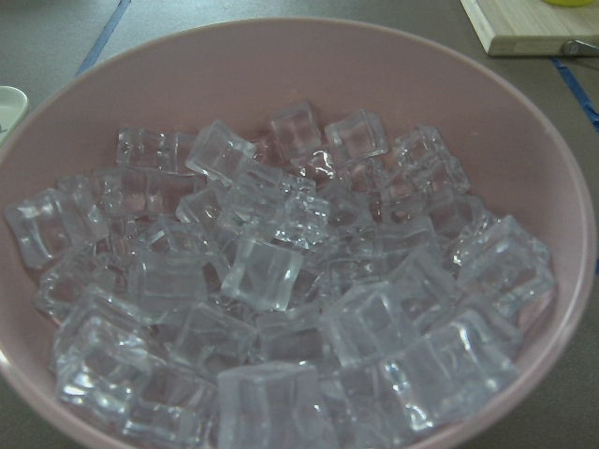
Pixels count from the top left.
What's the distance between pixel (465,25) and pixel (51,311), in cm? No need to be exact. 41 centimeters.
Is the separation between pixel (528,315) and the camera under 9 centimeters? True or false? False.
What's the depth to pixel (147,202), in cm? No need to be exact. 20 centimeters.
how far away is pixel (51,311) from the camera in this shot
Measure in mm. 144 millimeters.
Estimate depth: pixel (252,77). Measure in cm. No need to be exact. 22 centimeters.
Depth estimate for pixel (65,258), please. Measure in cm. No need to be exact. 16 centimeters.
